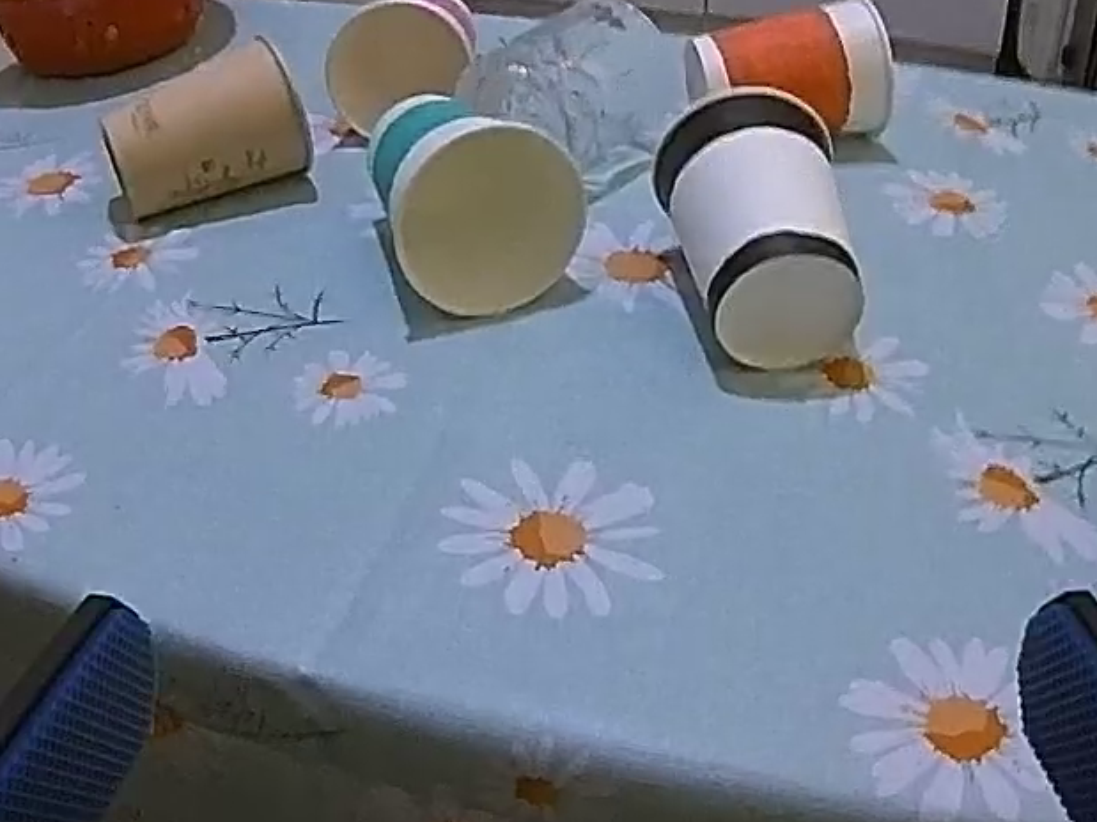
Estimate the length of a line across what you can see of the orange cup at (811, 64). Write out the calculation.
Actual size ≈ 10.2 cm
Edge pixels: (684, 64), (894, 64)
Size in pixels = 894 - 684 = 210 px
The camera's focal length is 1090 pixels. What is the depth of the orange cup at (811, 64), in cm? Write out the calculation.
Depth = focal length · actual size / size in pixels = 1090 · 10.2 / 210 = 52.9 cm
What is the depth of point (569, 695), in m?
0.272
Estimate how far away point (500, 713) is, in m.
0.267
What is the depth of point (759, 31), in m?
0.516
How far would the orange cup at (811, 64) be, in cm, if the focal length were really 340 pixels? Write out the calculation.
Depth = focal length · actual size / size in pixels = 340 · 10.2 / 210 = 16.5 cm
